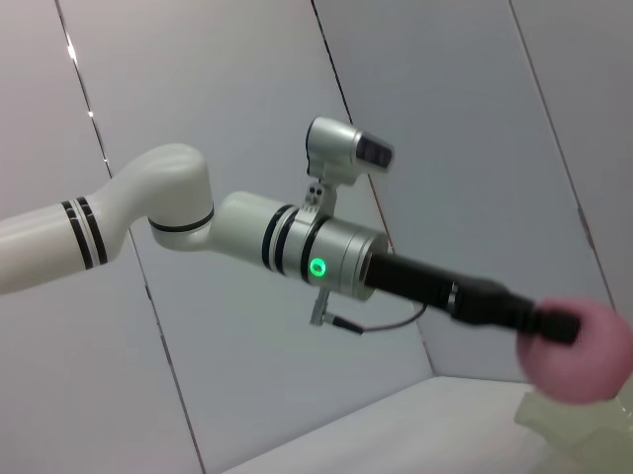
The estimated depth of point (153,248) from the camera is 864 millimeters.
From where the picture was taken, point (535,45) is about 650 millimeters away.
From where the picture was taken, point (186,390) is about 855 millimeters away.
